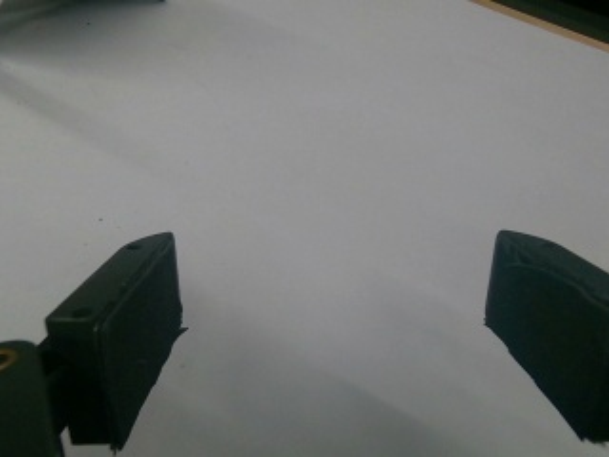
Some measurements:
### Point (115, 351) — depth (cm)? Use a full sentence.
The camera sees point (115, 351) at a depth of 6.4 centimetres.

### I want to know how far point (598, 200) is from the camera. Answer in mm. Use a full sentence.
Seen from the camera, point (598, 200) lies at a depth of 221 millimetres.

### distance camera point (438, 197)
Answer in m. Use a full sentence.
The estimated depth of point (438, 197) from the camera is 0.193 metres.

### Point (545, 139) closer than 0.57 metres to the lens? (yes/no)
yes

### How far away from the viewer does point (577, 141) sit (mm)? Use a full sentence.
Seen from the camera, point (577, 141) lies at a depth of 257 millimetres.

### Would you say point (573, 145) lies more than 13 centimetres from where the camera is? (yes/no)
yes

